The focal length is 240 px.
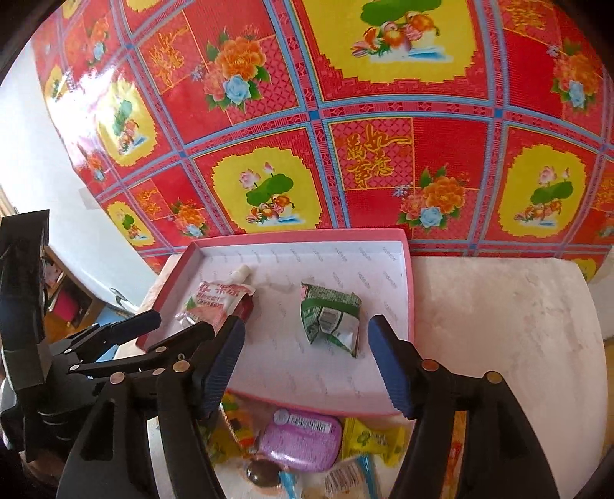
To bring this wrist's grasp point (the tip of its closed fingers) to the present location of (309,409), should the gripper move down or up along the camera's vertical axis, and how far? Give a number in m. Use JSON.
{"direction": "down", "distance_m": 0.067}

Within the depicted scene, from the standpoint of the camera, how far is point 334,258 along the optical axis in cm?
25.8

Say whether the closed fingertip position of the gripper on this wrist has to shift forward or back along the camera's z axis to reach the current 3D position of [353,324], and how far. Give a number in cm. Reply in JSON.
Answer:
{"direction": "forward", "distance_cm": 4.7}

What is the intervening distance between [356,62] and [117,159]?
11.99 inches

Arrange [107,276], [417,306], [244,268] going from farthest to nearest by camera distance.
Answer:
1. [107,276]
2. [244,268]
3. [417,306]

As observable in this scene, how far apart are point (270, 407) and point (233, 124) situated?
0.238 meters

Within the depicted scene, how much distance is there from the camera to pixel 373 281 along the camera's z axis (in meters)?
0.224

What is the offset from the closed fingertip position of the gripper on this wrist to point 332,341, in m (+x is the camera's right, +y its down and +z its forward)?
(0.019, 0.032, 0.054)

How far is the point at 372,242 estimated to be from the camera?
0.787 feet

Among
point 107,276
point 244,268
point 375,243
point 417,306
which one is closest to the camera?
point 417,306

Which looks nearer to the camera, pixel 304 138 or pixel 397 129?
pixel 397 129

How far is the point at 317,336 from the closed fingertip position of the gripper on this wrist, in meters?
0.063

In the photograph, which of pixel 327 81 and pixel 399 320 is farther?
pixel 399 320

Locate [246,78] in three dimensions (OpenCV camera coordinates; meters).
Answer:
(-0.048, -0.139, 0.141)

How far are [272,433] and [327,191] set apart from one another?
0.209 m

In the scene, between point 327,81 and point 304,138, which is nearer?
point 327,81

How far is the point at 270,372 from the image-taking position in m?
0.188

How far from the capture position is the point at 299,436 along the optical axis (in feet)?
0.433

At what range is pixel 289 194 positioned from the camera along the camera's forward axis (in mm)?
224

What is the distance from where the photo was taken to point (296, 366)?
0.187 metres

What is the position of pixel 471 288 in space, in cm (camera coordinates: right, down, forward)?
(15.9, 3.1, 18.8)

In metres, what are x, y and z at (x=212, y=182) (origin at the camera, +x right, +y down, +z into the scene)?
(-0.104, -0.081, 0.231)

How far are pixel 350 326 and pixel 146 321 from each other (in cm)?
17.7

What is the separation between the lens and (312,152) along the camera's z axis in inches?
7.25

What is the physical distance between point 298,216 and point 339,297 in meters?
0.098

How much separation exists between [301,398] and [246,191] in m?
0.202

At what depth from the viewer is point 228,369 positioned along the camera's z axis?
86 mm
